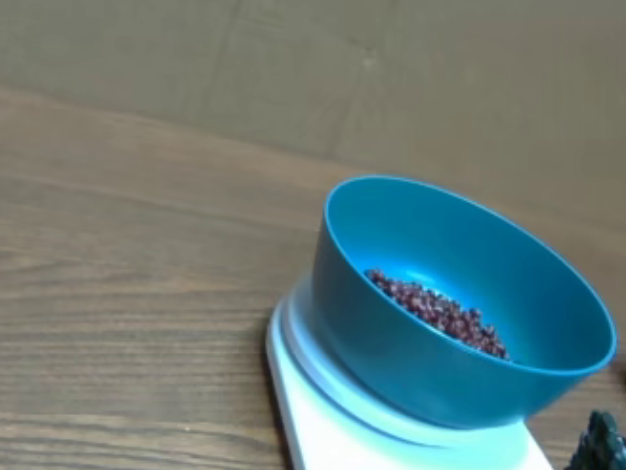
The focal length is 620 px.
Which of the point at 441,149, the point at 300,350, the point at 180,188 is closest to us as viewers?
the point at 300,350

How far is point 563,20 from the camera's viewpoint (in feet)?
2.201

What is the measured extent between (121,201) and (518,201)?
526mm

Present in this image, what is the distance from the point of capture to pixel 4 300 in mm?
331

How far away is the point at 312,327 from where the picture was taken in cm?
33.4

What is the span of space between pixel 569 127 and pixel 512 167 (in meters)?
0.080

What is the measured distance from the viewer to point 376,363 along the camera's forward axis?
11.71 inches

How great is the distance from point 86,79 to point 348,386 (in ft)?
1.333

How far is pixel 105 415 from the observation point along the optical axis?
295 mm

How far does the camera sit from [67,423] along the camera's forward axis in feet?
0.929

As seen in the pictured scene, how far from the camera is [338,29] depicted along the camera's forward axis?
60.9 centimetres

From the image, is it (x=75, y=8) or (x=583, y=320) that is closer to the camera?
(x=583, y=320)

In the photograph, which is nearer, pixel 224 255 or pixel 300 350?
pixel 300 350

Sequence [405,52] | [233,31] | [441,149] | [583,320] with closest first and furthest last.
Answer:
1. [583,320]
2. [233,31]
3. [405,52]
4. [441,149]

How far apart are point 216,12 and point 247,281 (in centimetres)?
27.7

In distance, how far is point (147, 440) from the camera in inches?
11.50

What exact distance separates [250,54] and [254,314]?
0.298 m

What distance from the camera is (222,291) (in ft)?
1.353

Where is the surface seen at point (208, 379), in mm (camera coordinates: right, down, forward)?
(-58, 80, 340)

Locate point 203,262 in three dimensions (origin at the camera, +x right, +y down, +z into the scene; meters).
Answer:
(-0.077, 0.019, 0.432)

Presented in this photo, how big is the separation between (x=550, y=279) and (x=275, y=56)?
0.349 meters

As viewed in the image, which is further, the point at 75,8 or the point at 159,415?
the point at 75,8

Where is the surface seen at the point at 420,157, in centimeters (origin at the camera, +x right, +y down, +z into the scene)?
(12.3, -8.9, 71.9)
